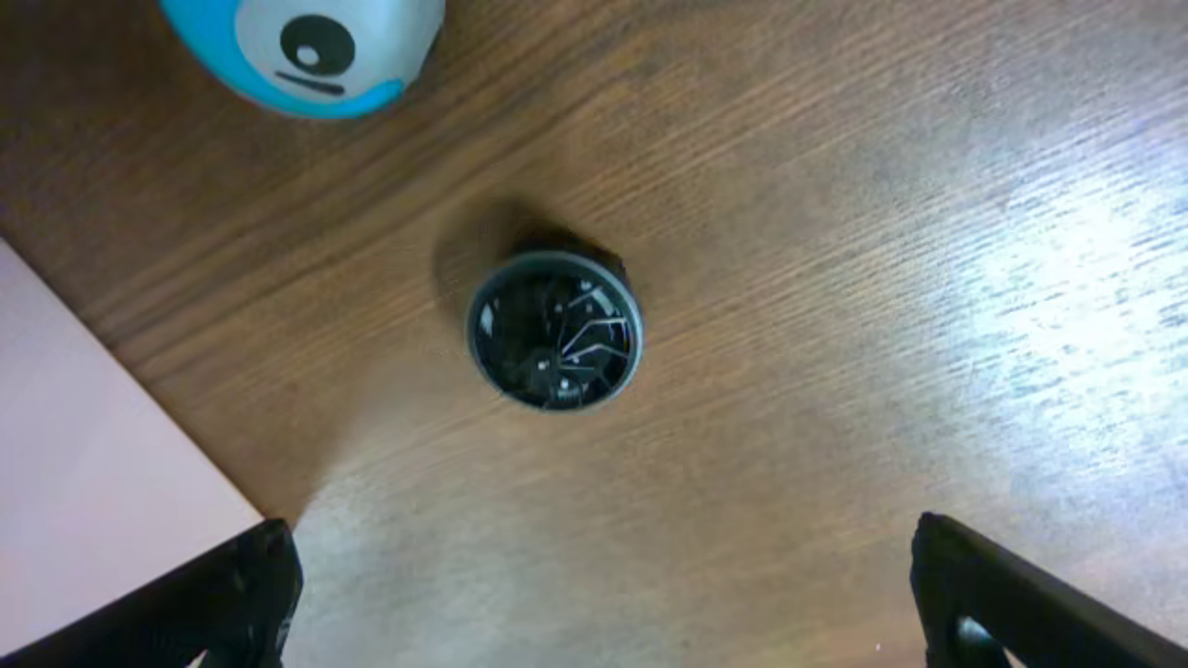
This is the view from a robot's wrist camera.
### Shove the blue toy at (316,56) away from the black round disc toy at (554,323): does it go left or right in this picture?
Left.

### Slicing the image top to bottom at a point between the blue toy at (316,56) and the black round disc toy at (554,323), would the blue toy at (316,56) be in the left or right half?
Left.

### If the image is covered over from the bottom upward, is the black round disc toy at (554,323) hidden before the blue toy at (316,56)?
Yes.

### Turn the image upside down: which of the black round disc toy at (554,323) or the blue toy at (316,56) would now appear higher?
The black round disc toy.

